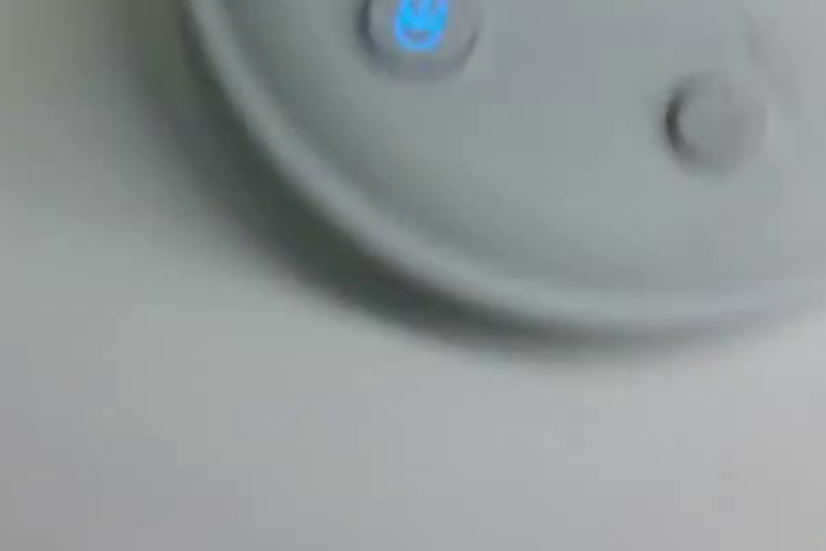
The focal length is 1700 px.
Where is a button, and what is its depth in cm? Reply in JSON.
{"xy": [418, 12], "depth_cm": 24.4}
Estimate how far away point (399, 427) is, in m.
0.260
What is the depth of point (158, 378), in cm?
26.4
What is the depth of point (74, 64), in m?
0.275
